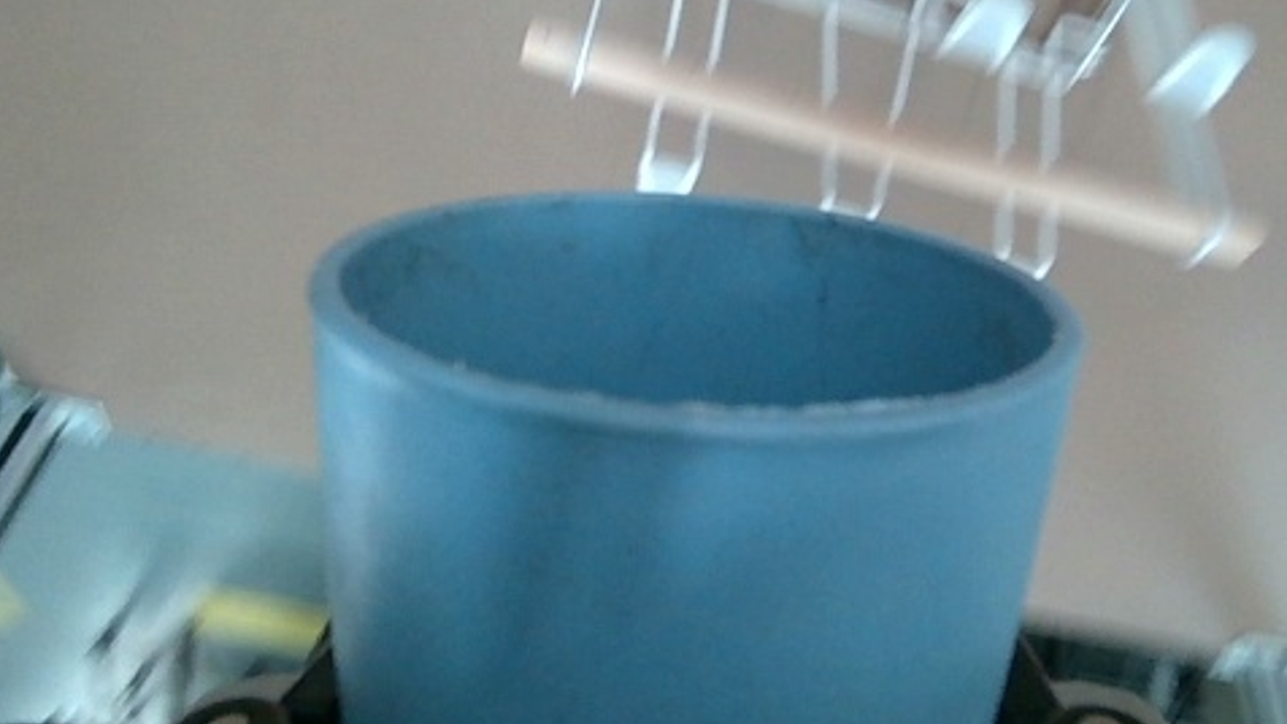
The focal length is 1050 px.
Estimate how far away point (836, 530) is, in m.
0.08
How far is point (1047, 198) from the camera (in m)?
0.34
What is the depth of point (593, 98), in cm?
56.5
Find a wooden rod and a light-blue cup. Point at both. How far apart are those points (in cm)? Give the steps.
Wooden rod: at (1090, 203), depth ≈ 34.3 cm
Light-blue cup: at (688, 474), depth ≈ 7.7 cm
Difference across the image ≈ 11.9 cm
Depth difference = 34.3 − 7.7 = 26.6 cm
Straight-line distance = √(difference across the image² + depth difference²) = √(11.9² + 26.6²) = 29.1 cm
